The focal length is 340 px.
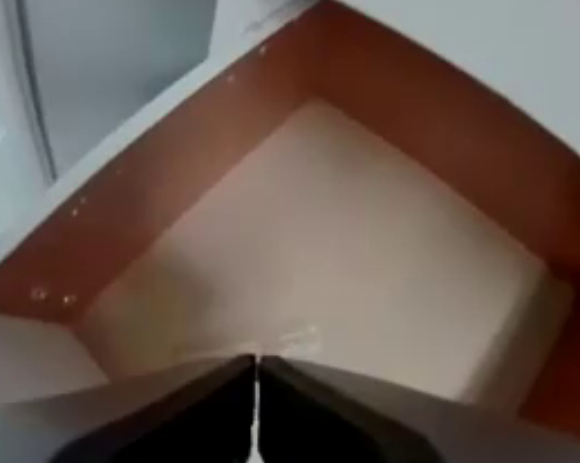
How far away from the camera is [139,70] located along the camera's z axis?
0.542 m

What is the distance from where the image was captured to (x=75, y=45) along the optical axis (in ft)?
1.295

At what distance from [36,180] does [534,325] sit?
0.744 meters

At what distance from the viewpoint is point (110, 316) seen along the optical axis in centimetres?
22.6

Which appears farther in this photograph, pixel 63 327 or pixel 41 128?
pixel 41 128

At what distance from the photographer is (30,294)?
0.160 metres

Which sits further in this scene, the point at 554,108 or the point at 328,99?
the point at 328,99

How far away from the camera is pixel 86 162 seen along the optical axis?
0.462 feet

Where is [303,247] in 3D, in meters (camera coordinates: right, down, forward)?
(0.010, 0.012, 0.248)

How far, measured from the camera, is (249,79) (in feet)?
0.619

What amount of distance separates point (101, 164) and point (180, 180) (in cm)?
6.9

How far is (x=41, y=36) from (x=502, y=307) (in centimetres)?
59.8

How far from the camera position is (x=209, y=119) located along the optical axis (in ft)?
0.612

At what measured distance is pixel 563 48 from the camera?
0.289 feet

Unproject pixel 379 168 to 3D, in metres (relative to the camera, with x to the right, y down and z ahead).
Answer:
(0.073, -0.050, 0.268)

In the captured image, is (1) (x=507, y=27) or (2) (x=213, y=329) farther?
(2) (x=213, y=329)

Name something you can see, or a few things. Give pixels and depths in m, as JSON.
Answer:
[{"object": "bare beige floor", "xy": [323, 267], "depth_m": 0.245}]

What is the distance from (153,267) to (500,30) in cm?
24.4
